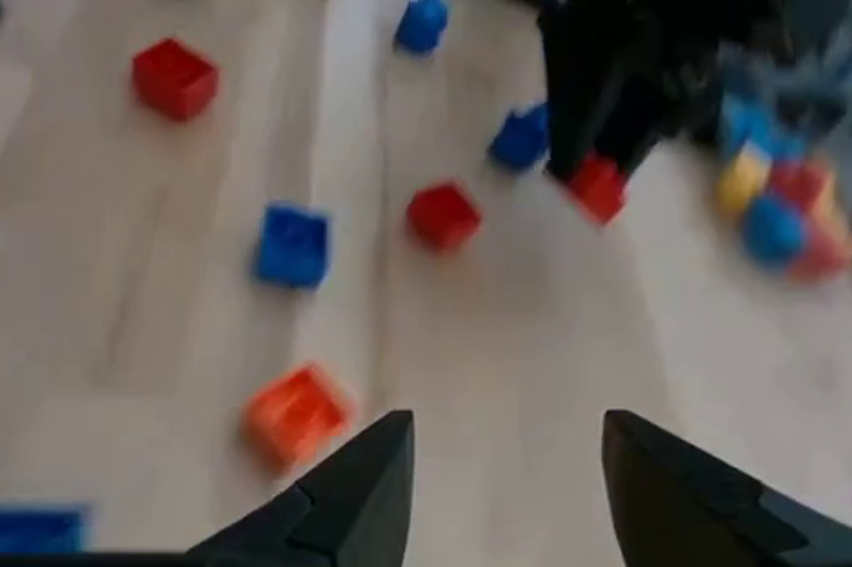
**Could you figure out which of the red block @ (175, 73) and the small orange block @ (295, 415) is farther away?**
red block

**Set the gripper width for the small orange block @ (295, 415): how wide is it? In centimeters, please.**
3.7

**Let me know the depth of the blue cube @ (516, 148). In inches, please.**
16.4

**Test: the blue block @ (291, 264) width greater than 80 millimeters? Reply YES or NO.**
NO.

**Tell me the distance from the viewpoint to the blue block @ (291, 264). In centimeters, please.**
28.0

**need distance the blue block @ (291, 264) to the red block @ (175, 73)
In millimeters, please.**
128

